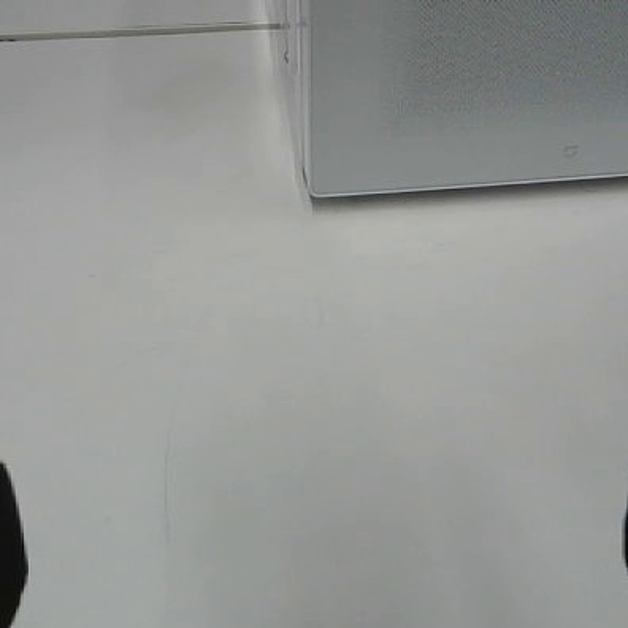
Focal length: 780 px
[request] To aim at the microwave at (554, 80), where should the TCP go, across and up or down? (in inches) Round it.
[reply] 6 to the right, then 2 up
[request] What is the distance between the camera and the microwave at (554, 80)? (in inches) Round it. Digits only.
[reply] 19
